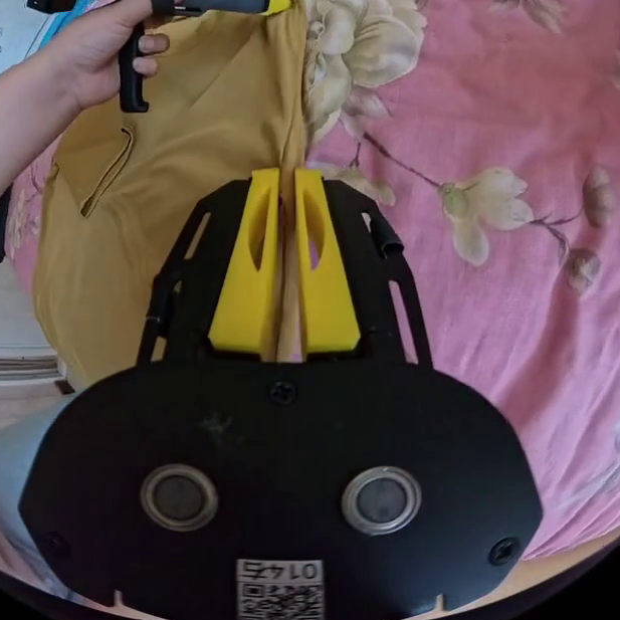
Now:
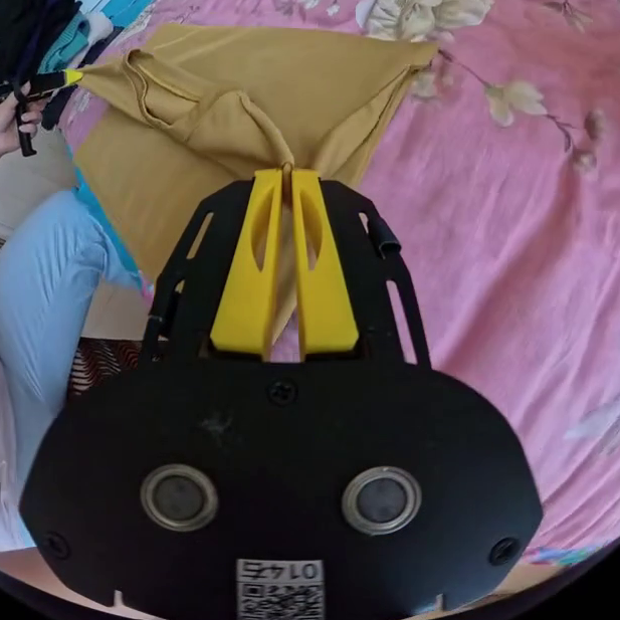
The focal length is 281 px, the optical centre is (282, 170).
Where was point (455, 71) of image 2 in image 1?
[395, 177]
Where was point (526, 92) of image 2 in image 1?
[501, 187]
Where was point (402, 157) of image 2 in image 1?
hidden
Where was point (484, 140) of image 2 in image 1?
[448, 295]
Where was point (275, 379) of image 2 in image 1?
on the gripper
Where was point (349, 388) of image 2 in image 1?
on the gripper
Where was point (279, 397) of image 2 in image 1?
on the gripper
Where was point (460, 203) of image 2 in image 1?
hidden
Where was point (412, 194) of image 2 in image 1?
hidden
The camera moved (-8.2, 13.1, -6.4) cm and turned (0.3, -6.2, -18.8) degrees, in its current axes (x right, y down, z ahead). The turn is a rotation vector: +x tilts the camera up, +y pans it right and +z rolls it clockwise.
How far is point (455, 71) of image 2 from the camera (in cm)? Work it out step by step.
Match in image 1: (395, 177)
Lens distortion: too large to triangulate
Estimated depth ≈ 24.0 cm
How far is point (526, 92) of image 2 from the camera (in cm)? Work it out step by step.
Match in image 1: (501, 187)
Lens distortion: too large to triangulate
Estimated depth ≈ 19.7 cm
